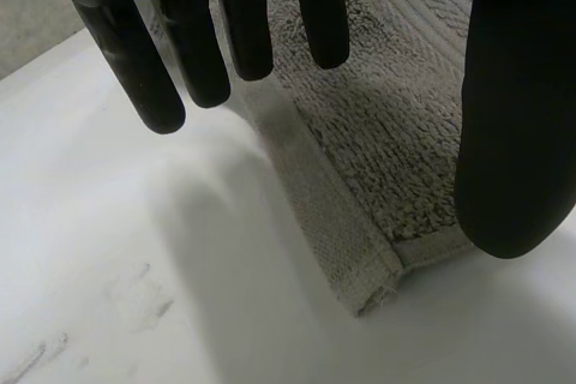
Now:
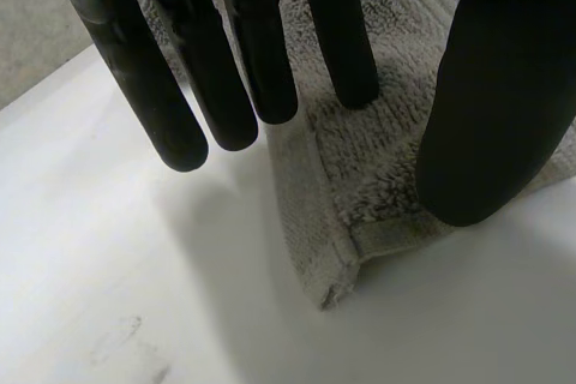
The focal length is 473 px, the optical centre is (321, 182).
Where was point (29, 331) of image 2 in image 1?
[49, 273]
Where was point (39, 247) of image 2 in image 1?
[54, 205]
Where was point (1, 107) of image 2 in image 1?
[8, 73]
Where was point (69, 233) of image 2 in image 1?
[82, 193]
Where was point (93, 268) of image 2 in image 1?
[105, 223]
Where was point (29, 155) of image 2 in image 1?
[40, 122]
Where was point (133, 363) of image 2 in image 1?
[142, 298]
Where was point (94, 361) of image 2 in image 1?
[108, 297]
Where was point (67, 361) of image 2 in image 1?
[85, 296]
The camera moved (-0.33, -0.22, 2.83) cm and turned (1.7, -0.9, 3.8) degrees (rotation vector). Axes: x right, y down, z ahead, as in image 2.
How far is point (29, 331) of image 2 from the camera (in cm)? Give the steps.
In image 1: (49, 273)
Lens distortion: small
With the camera's turn undone = (49, 273) rotated by (-1.7, 0.9, -3.8) degrees = (64, 304)
Parallax in x = 64 - 29 = 35 px
Pixels from centre = 64 - 321 = -257 px
Depth = (focal length · move right - pixels from centre · move ahead) / parallax = (473 · (-0.33) - (-257) · 2.83) / 35 = (-156.09 - (-727.31)) / 35 = 571.22 / 35 = 16.3 cm
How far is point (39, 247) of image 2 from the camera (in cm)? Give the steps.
In image 1: (54, 205)
Lens distortion: small
With the camera's turn undone = (54, 205) rotated by (-1.7, 0.9, -3.8) degrees = (66, 236)
Parallax in x = 66 - 39 = 27 px
Pixels from centre = 66 - 321 = -255 px
Depth = (focal length · move right - pixels from centre · move ahead) / parallax = (473 · (-0.33) - (-255) · 2.83) / 27 = (-156.09 - (-721.65)) / 27 = 565.56 / 27 = 20.9 cm
